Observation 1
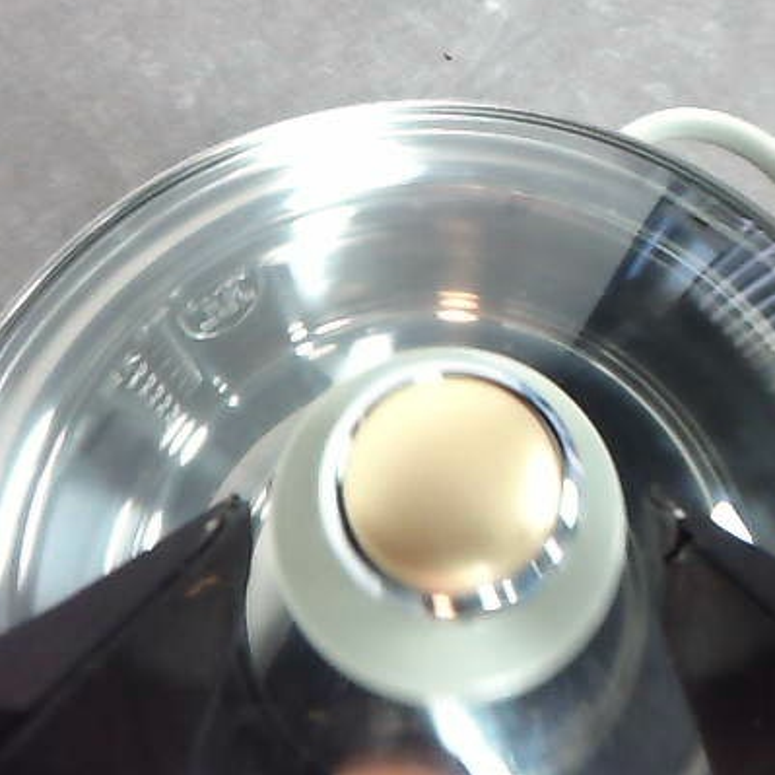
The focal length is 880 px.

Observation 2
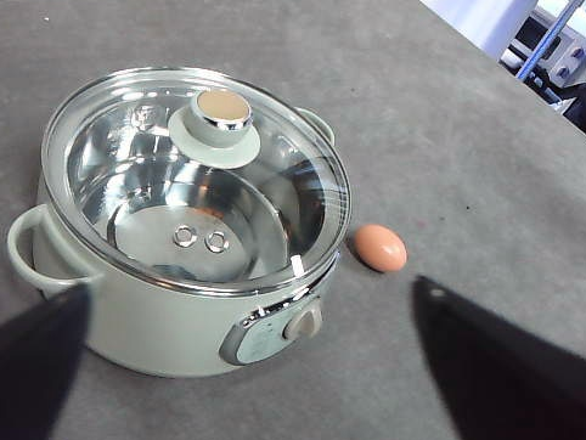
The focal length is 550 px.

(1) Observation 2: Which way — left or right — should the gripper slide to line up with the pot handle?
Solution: left
